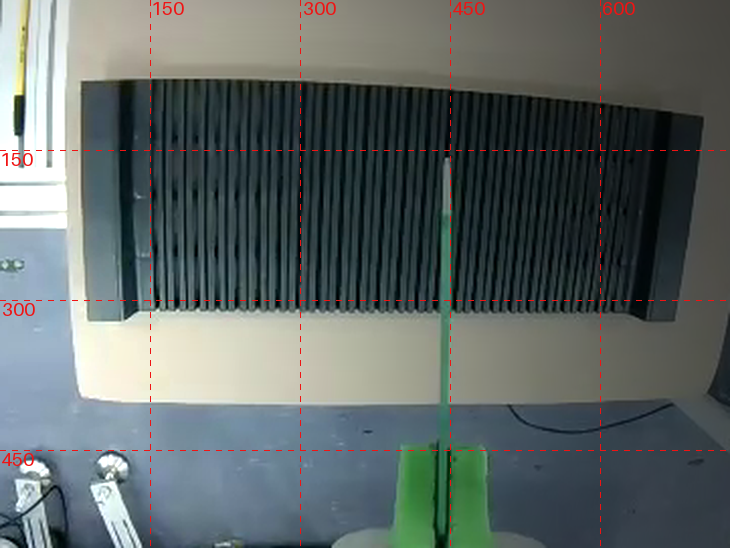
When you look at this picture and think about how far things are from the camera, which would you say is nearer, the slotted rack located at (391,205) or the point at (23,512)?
slotted rack located at (391,205)
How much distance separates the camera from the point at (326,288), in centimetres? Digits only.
56.5
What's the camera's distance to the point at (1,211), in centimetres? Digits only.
66.9
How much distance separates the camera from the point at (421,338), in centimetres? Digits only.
60.4
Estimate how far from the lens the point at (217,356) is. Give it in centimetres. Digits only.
59.0
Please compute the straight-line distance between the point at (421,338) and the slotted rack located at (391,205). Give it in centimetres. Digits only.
12.2
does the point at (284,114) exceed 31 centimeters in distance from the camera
Yes
